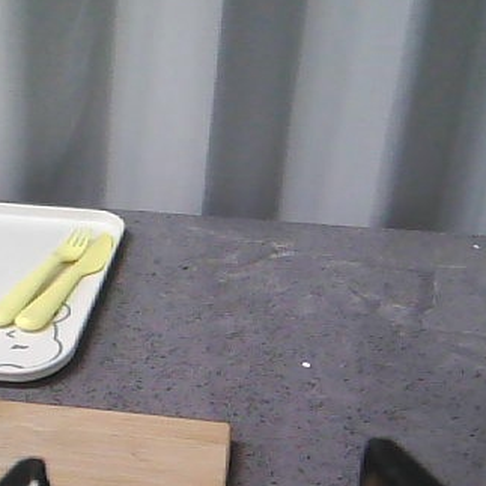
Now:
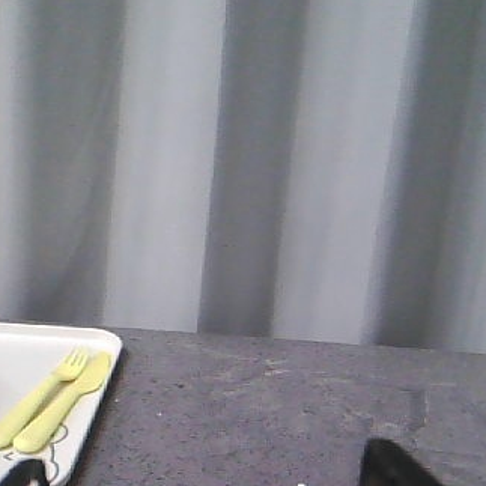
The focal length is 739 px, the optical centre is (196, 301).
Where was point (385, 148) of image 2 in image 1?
[405, 13]
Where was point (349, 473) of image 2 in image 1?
[355, 352]
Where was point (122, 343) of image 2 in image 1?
[125, 225]
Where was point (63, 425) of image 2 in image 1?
[66, 304]
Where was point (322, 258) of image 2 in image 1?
[333, 135]
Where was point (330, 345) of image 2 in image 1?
[338, 227]
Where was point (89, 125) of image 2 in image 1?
out of view
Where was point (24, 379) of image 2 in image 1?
[25, 260]
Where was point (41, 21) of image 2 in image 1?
out of view
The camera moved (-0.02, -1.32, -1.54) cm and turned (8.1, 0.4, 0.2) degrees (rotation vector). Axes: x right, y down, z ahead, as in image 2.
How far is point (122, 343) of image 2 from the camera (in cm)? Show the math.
In image 1: (125, 225)
Lens distortion: small
Corrected for the turn = (125, 225) rotated by (-8.1, -0.4, -0.2) degrees = (120, 330)
Parallax in y = 330 - 343 = -13 px
Pixels from centre = 330 - 301 = 29 px
Depth = (focal length * move down - pixels from centre * move ahead) / parallax = (739 * (-1.32) - 29 * (-1.54)) / (-13) = (-975.48 - (-44.66)) / (-13) = -930.82 / (-13) = 71.6 cm
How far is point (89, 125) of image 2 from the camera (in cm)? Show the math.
In image 1: out of view, so can't triangulate
Depth by eye ~ 73.5 cm
